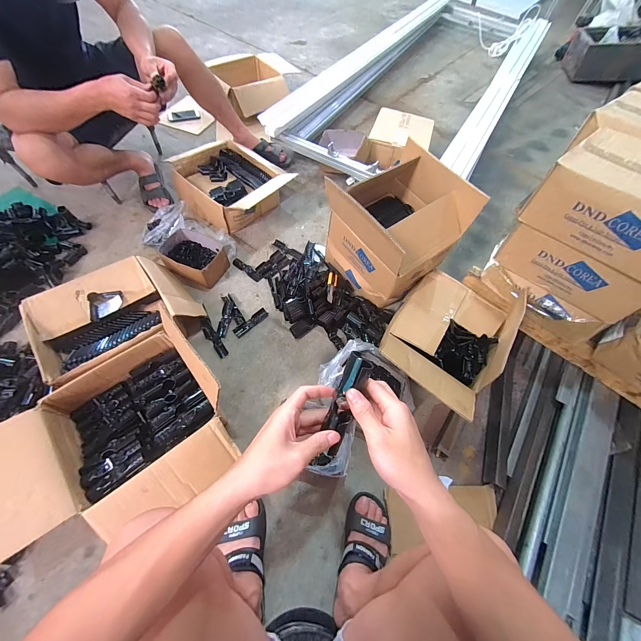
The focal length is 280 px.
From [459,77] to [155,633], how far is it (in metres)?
2.842

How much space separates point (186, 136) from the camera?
1.418m

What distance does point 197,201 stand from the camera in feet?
3.671

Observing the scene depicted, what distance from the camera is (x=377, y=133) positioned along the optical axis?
51.36 inches

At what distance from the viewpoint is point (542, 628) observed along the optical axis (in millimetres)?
256

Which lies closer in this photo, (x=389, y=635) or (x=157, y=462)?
(x=389, y=635)

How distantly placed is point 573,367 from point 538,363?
86 mm

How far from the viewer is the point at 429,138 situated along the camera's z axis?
1293mm

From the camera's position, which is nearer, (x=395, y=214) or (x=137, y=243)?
(x=395, y=214)

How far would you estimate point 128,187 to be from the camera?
1209mm

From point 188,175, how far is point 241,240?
359mm

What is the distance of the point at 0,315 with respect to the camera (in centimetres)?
86.2

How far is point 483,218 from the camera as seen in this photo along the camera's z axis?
1.256 meters

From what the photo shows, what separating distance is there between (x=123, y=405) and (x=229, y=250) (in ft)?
1.979

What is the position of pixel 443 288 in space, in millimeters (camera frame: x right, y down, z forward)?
(401, -105, 910)

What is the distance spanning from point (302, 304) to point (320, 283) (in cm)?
11.8

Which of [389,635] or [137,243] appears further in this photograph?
[137,243]

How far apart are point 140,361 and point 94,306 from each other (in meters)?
0.220

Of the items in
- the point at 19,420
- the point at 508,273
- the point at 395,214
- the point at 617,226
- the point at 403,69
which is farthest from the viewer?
the point at 403,69

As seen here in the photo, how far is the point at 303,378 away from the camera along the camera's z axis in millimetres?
868

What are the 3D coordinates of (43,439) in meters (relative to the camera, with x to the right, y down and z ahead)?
(-0.595, 0.256, 0.601)

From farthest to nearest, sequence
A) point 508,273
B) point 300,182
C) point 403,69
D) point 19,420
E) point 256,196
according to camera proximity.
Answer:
point 403,69 > point 300,182 > point 256,196 > point 508,273 > point 19,420

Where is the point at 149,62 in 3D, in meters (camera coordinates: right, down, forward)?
(-0.479, -0.723, 0.783)
